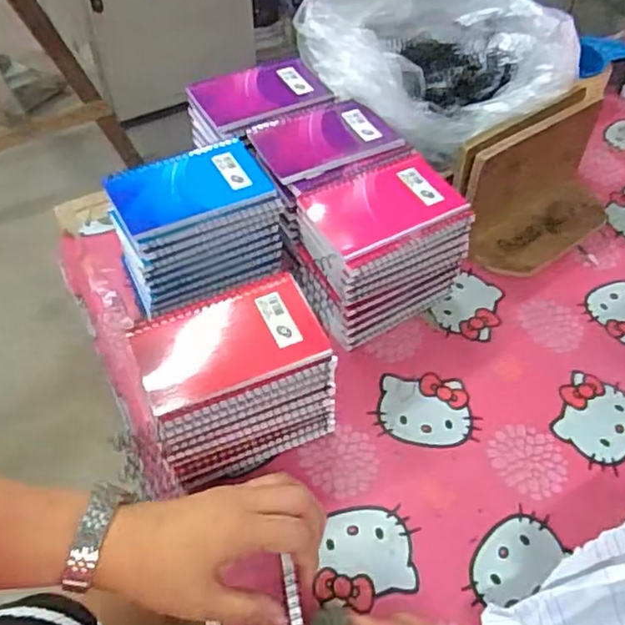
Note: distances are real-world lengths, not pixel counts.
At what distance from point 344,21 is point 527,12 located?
8.29 inches

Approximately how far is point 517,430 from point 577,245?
24.5cm

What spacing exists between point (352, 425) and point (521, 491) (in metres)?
0.149

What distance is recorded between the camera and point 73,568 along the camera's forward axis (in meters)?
0.387

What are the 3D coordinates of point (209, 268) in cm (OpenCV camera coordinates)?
(-9.2, -4.0, 59.4)

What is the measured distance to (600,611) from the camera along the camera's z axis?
44.9cm

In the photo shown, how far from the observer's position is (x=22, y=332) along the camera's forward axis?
1.479m

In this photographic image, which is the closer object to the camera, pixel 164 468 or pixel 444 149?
pixel 164 468

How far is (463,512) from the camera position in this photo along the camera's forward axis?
1.681ft

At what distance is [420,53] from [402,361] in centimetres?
39.0

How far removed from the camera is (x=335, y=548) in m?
0.499

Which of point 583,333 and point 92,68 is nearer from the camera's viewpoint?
point 583,333

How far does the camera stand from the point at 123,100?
2059 millimetres

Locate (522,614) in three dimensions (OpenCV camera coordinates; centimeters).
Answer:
(14.6, 20.9, 44.7)

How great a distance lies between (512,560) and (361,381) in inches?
7.61

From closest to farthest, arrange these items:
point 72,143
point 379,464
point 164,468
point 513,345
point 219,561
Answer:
1. point 219,561
2. point 164,468
3. point 379,464
4. point 513,345
5. point 72,143

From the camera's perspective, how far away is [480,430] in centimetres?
55.9

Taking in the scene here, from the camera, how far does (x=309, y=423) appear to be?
53.4 centimetres

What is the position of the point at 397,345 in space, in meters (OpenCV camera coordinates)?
(0.082, 0.031, 0.615)

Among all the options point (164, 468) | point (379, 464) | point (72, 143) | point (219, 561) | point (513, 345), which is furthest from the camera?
point (72, 143)

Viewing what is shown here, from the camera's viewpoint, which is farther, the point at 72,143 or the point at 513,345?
the point at 72,143

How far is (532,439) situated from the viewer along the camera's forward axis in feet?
1.811

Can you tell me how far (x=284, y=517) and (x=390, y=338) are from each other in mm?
254
